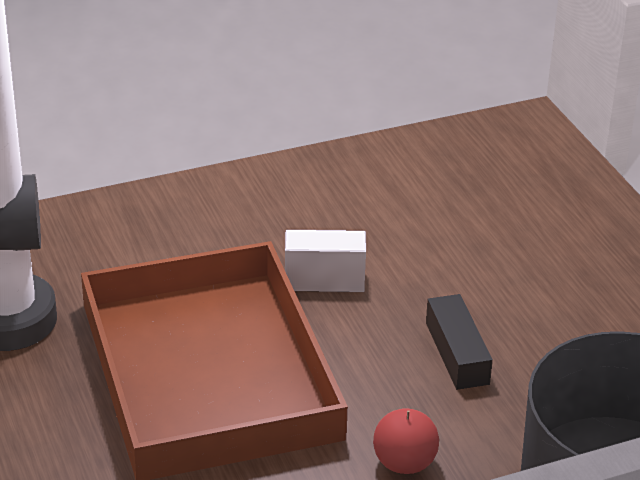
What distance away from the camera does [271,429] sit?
1.63 m

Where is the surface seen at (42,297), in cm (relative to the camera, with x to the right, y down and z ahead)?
(-30.3, 6.3, 178.7)

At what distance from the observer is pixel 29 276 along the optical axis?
175.8cm

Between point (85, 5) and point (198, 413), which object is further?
point (85, 5)

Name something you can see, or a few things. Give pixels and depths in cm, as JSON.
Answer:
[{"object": "tray", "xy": [210, 361], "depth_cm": 175.7}]

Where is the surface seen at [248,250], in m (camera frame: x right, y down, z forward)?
(-0.081, 0.012, 1.848)

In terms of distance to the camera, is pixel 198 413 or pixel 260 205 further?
pixel 260 205

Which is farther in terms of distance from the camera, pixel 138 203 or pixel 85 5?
pixel 85 5

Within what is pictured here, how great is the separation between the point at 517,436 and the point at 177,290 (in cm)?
42.7

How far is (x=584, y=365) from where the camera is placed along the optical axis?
1.65 meters

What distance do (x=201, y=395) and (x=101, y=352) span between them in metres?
0.12

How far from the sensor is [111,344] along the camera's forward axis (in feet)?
5.83

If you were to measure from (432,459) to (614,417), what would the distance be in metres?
0.21

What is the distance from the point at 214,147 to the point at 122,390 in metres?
2.08

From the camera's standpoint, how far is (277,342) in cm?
178.4

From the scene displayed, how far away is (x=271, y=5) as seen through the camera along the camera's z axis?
13.858 feet

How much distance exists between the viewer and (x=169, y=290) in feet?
6.06

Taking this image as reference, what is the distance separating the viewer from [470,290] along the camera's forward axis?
1.87 metres
